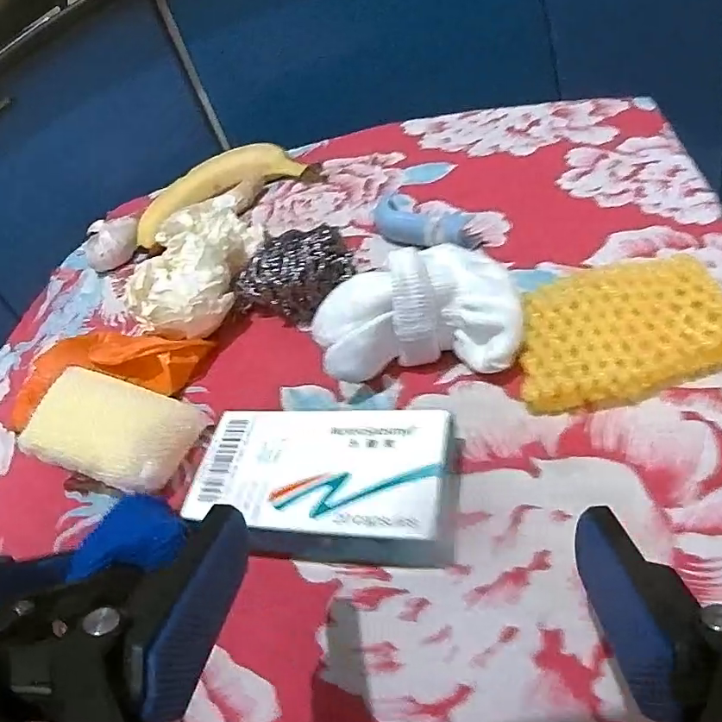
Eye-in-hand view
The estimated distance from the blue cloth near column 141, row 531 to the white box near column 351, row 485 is eight centimetres.
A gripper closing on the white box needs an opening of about five centimetres.
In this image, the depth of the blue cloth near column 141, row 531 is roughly sixteen centimetres.
